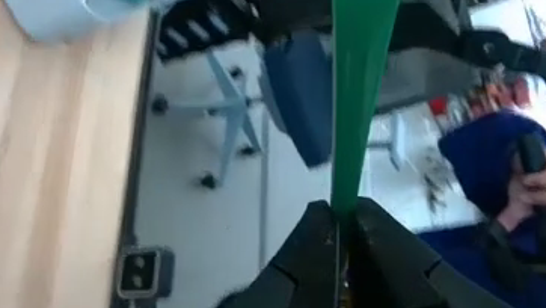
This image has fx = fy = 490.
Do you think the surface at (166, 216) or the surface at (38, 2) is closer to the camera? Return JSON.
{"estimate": "surface at (38, 2)"}

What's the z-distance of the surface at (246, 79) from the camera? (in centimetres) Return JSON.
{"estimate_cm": 233}

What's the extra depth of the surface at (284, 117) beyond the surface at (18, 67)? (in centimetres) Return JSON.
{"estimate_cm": 136}

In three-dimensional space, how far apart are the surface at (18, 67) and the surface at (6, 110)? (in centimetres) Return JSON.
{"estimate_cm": 4}

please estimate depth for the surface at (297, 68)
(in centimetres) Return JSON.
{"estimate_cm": 179}

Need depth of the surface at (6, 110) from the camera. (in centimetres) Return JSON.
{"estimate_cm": 41}

